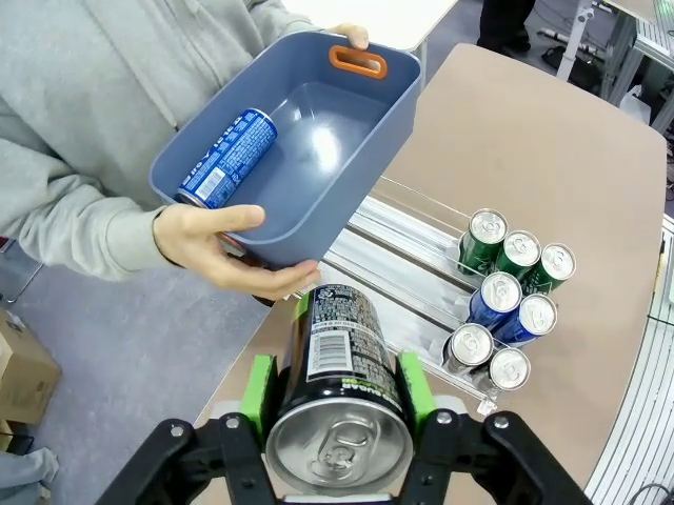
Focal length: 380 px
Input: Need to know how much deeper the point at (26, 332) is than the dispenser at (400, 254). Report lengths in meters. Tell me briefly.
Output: The point at (26, 332) is farther by 0.931 metres.
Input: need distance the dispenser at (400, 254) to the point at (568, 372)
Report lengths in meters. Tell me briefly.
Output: About 0.342 metres.
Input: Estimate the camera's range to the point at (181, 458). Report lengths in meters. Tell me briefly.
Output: 0.090 metres, roughly.
